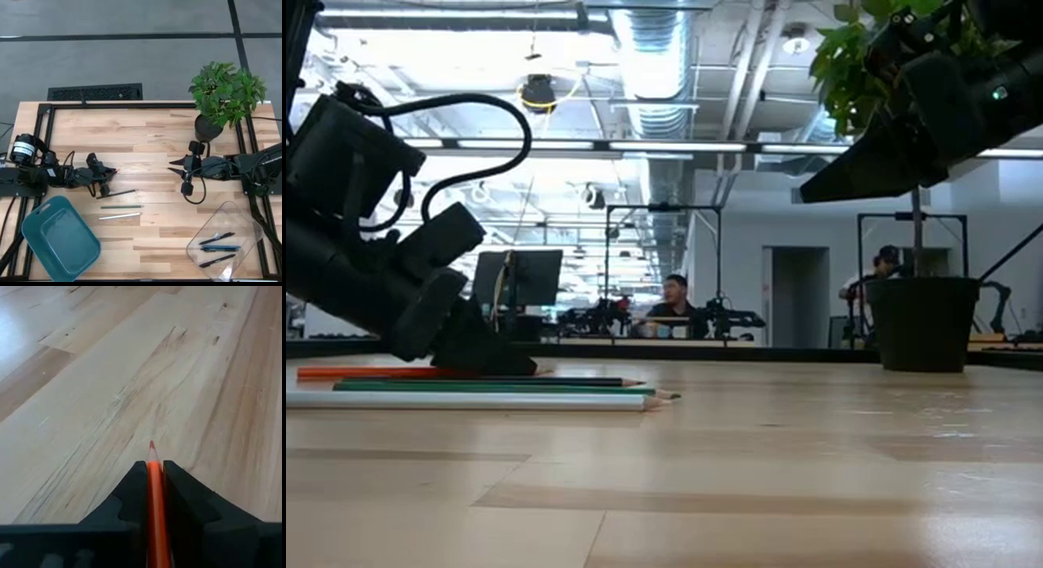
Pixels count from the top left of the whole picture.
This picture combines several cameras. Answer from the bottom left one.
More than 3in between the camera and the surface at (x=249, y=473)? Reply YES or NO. YES.
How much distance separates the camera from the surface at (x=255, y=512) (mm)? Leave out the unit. 103
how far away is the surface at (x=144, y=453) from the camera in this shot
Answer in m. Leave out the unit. 0.120
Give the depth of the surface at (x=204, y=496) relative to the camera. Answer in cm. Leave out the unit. 7.3
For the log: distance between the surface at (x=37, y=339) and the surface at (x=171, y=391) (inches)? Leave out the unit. 4.4
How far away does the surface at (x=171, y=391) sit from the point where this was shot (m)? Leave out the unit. 0.153
